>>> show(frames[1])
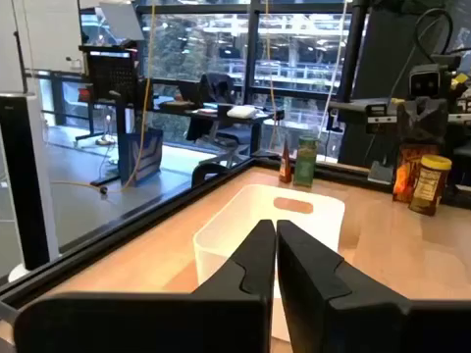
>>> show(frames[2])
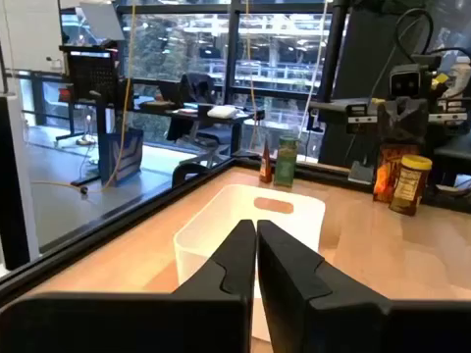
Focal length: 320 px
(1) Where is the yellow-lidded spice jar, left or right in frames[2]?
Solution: right
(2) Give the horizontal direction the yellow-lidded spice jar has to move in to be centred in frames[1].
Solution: left
